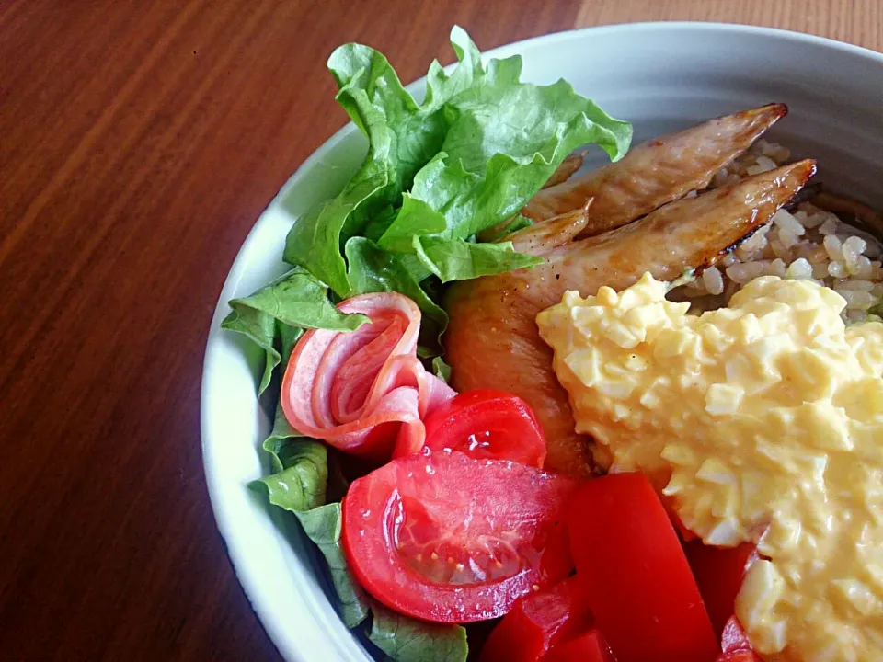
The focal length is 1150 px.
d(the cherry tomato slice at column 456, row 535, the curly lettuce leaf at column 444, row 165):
7.0cm
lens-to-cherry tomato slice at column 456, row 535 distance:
20.2cm
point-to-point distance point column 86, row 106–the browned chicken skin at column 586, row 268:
13.7cm
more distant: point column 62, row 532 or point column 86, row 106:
Point column 86, row 106
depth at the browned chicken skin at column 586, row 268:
22.5cm
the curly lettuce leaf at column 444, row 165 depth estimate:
21.8cm
